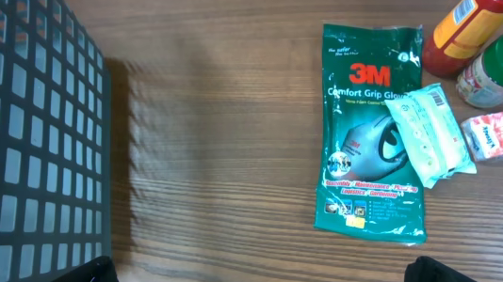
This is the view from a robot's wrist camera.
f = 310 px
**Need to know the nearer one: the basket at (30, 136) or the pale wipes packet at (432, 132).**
basket

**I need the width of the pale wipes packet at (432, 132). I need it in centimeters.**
7

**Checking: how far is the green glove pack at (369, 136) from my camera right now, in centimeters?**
40

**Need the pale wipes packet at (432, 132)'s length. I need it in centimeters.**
12

